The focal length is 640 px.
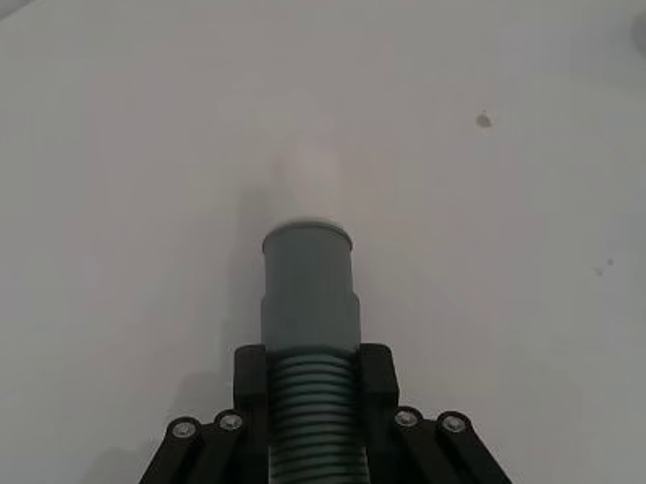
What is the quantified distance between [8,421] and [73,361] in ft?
0.081

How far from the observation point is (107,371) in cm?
18.6

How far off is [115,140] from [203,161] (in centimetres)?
3.6

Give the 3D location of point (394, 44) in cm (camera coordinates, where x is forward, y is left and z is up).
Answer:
(25.4, -2.7, 7.6)

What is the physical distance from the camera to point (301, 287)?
165mm

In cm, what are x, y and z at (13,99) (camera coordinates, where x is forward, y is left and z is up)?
(24.9, 12.2, 5.6)

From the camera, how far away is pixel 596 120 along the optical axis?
0.228m

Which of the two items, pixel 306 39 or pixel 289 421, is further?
pixel 306 39

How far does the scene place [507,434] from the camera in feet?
0.539

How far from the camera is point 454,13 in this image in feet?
0.865

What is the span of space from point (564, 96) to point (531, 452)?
0.132 metres

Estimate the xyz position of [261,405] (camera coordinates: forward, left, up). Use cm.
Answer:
(14.7, 1.5, -3.9)

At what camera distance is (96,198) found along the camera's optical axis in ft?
0.723

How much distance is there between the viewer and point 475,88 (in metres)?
0.237

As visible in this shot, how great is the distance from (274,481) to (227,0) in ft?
0.682

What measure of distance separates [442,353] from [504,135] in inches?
3.38

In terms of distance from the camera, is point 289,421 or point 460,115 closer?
point 289,421

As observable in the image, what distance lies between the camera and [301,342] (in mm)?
158

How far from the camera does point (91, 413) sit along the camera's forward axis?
17.9 cm

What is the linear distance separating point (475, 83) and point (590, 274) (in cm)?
8.5

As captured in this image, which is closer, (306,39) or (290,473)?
(290,473)
